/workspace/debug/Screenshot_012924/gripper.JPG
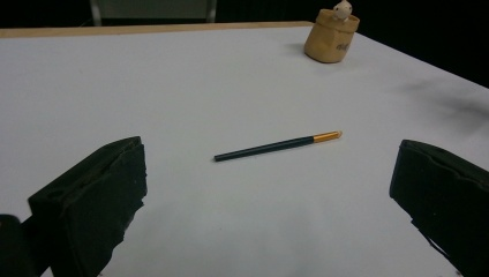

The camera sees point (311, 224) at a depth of 8in.
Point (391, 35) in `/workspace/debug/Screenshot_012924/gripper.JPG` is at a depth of 28in.
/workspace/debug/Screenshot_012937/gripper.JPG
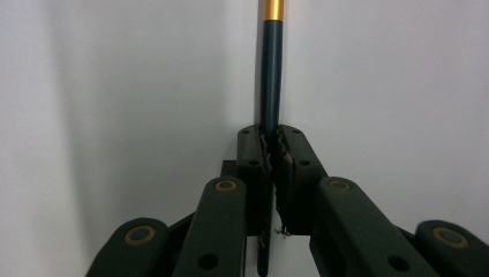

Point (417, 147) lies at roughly 4in from the camera.
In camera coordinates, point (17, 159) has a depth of 5in.
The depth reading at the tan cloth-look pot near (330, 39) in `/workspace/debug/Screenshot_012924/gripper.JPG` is 17in.
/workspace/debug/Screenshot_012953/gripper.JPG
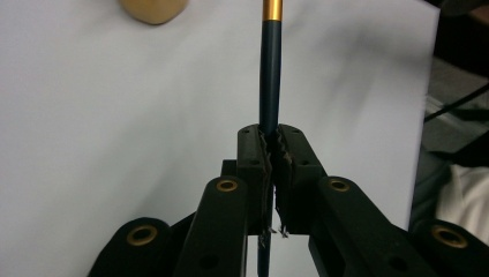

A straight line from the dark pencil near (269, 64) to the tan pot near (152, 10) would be 9in long.
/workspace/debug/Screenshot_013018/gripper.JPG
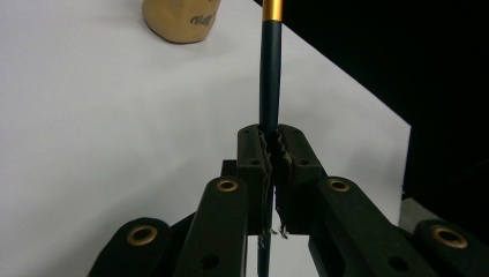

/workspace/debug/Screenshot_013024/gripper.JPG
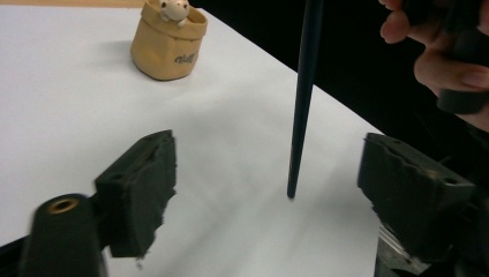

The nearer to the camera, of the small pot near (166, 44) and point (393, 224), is point (393, 224).
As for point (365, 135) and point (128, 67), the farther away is point (365, 135).
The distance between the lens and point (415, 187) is 3in.
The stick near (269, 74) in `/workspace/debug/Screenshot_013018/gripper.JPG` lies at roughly 3in from the camera.
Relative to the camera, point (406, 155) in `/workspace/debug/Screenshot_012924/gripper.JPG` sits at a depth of 3in.
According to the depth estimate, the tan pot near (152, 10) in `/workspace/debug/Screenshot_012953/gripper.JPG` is 10in from the camera.
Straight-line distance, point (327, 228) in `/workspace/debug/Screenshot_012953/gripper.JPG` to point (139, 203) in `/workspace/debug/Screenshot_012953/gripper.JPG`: 7in.
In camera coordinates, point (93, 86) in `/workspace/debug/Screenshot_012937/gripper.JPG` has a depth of 4in.
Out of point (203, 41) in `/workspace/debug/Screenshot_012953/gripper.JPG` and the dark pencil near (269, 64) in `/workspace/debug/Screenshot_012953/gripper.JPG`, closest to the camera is the dark pencil near (269, 64) in `/workspace/debug/Screenshot_012953/gripper.JPG`.
